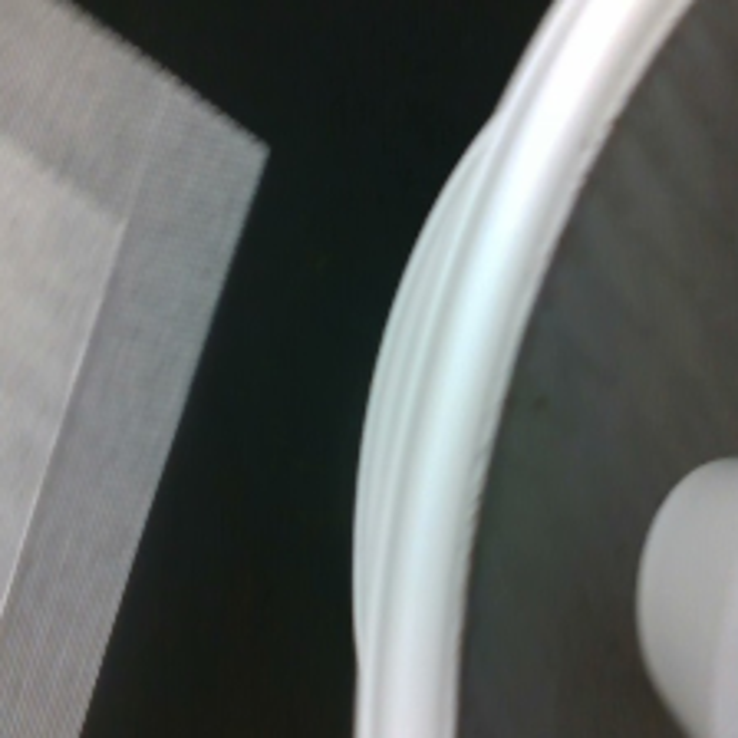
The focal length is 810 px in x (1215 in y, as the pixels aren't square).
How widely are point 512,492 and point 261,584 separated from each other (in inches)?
7.44

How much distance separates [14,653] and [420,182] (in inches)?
8.15

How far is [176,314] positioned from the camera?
33.2 centimetres

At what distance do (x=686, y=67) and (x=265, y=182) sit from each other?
20.3cm

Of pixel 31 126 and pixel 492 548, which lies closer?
pixel 492 548

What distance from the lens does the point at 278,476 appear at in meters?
0.333

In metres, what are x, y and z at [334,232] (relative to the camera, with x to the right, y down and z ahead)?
(-0.019, -0.038, 0.336)

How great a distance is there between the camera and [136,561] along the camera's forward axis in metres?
0.330

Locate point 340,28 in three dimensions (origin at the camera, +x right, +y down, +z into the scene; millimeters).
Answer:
(-17, -95, 337)

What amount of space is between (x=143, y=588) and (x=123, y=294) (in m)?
0.080

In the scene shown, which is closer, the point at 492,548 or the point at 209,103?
the point at 492,548

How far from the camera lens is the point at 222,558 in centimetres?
33.1

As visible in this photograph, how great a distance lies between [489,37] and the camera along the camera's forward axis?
339 millimetres

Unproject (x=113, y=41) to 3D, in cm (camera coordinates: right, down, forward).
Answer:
(-10.9, -8.9, 33.3)

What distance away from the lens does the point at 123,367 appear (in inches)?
13.03

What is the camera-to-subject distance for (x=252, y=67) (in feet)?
1.100

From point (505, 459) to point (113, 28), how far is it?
0.788 feet

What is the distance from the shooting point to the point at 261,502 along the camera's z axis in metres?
0.333

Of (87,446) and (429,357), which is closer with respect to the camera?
(429,357)

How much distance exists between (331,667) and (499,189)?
20.9cm

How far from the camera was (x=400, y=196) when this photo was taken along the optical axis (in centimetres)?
33.7
